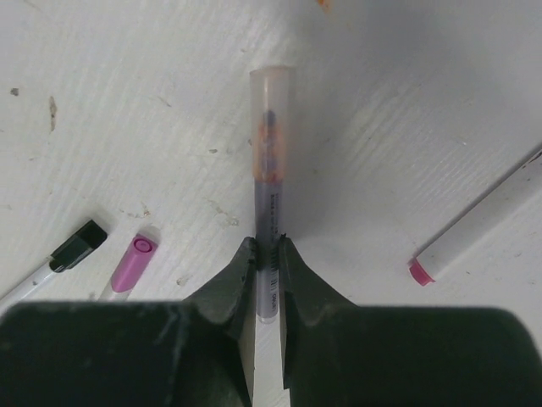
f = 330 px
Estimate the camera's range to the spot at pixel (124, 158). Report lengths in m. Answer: 0.145 meters
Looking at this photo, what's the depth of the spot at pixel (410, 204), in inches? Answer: 5.5 inches
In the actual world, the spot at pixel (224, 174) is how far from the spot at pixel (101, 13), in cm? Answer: 7.4 centimeters
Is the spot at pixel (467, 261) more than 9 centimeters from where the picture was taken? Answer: yes
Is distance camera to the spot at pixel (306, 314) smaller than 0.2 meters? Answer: yes
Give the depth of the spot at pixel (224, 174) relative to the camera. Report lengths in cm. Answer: 14.3 centimeters
